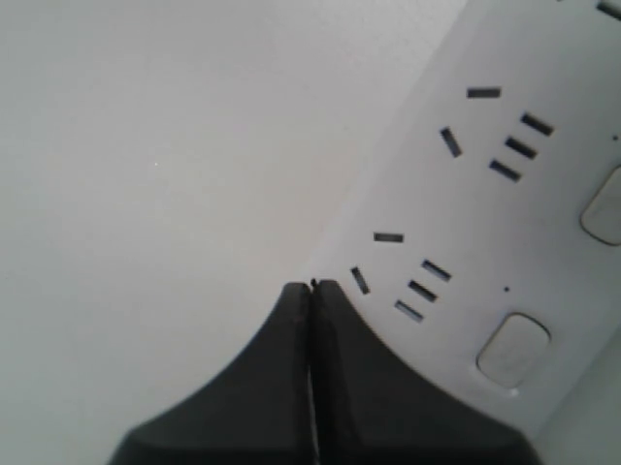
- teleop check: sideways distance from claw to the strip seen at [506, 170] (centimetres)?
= 3.9 right
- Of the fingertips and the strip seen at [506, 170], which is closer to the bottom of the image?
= the fingertips
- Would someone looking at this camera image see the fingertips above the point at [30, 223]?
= no
